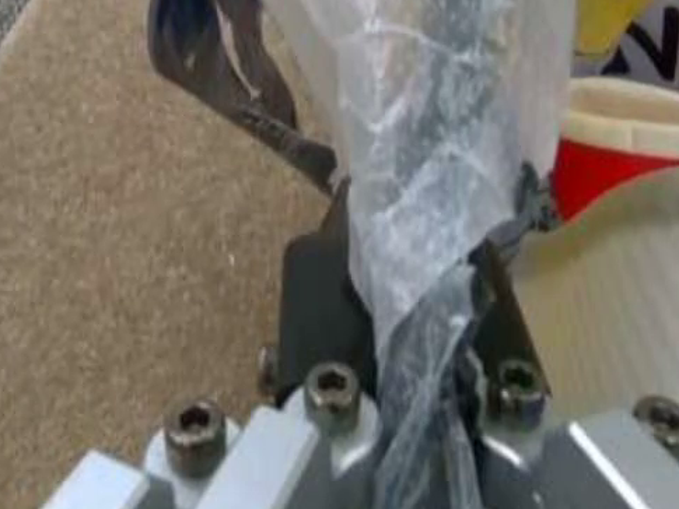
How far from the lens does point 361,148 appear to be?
4.26 inches

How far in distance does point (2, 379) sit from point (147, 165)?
0.10 meters

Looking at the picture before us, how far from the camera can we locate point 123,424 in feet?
1.00

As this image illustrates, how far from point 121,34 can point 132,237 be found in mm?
95

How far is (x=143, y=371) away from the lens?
0.32 metres

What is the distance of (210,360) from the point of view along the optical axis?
0.32 meters

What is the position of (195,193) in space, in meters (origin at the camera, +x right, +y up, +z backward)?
(-0.075, 0.024, -0.350)

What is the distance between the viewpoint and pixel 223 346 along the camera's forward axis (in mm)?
328

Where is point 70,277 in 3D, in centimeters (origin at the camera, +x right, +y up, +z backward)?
(-12.9, -0.8, -32.1)

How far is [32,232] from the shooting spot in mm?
324

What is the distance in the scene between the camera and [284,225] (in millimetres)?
357

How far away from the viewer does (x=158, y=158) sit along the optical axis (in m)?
0.35

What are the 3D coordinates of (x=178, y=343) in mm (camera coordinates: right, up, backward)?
(-77, -32, -323)

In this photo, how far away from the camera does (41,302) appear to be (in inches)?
12.34

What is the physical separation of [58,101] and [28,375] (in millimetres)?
112
